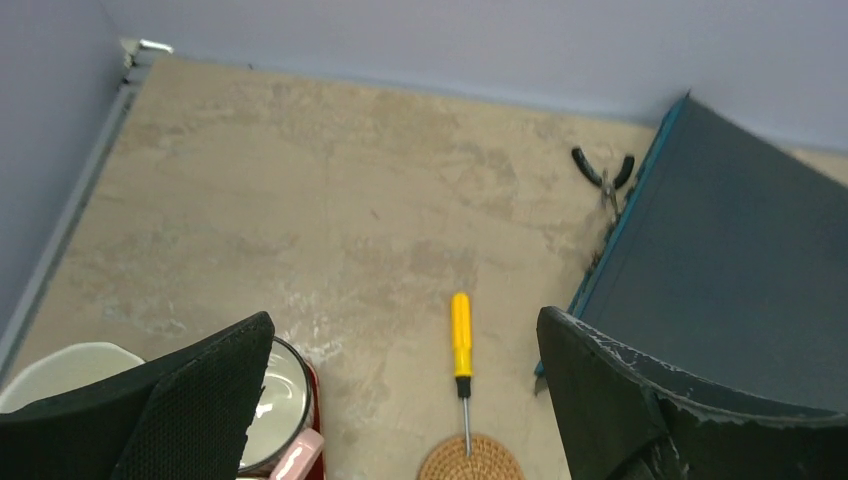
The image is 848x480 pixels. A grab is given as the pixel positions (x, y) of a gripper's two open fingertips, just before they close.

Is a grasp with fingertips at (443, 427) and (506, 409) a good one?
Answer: No

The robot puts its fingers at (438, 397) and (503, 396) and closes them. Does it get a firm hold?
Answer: No

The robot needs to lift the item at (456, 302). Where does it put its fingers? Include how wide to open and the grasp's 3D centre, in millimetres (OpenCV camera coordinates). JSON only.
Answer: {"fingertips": [[441, 351], [480, 352]], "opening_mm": 38, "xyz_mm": [29, 103, 411]}

